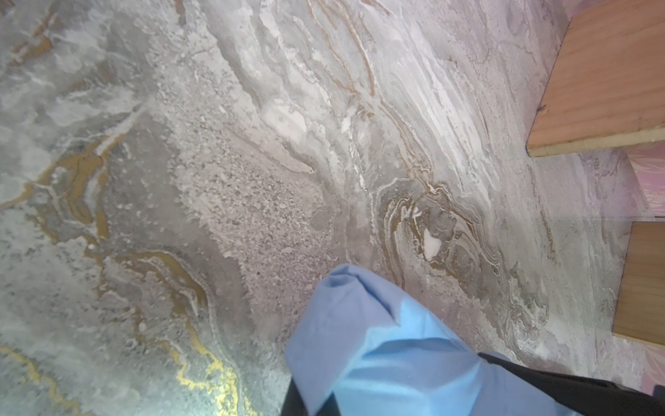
- What distance separates the wooden shelf at (628, 70) from the camera? [cm] Roughly is fine. Answer in JSON.
- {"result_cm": 26}
- Which one is more in the foreground, pixel (127, 200) or pixel (293, 174)? Answer in JSON.
- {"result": "pixel (127, 200)"}
- Depth to pixel (358, 48), please. [cm] Roughly is fine. Answer in JSON.
- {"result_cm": 16}
- How far into the scene is pixel (601, 199), counting from the camera? [cm] Roughly is fine. Answer in JSON.
- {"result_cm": 43}
- Depth ordering question: pixel (232, 63) in front of pixel (571, 154) relative to the camera? Answer in JSON.
- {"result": true}
- Please estimate how far pixel (293, 174) lies from the wooden shelf at (628, 70). [cm] Roughly is fine. Answer in JSON.
- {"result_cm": 31}
- Estimate depth: pixel (192, 202). [cm] Roughly is fine. Answer in JSON.
- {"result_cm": 11}
